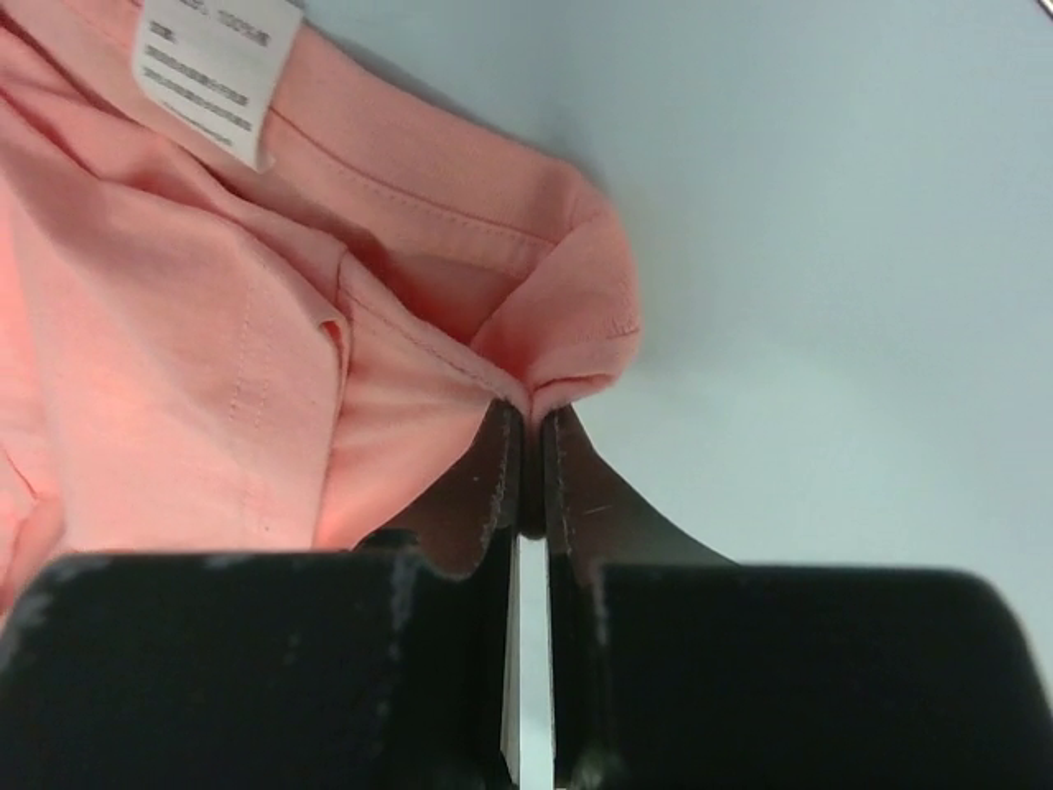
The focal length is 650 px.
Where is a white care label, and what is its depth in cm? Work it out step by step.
Pixel: (211, 74)
Edges: (136, 46), (275, 86)
Span in pixels = sqrt((275 - 136)^2 + (86 - 46)^2) = 145 px
Actual span: about 3.2 cm
Distance from the camera = focal length * actual span / span in pixels = 650 * 3.2 / 145 = 14.3 cm
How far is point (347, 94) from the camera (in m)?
0.139
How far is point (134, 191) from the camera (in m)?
0.161
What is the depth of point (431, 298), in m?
0.160
